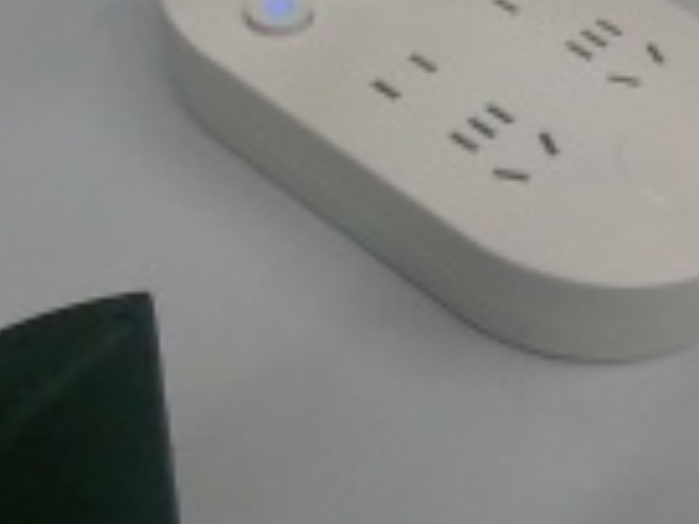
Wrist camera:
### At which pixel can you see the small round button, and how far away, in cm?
x=274, y=12, 28.2 cm

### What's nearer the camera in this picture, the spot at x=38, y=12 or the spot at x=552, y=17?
the spot at x=552, y=17

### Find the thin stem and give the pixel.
no thin stem in this image

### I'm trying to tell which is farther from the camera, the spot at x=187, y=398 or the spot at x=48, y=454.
the spot at x=187, y=398

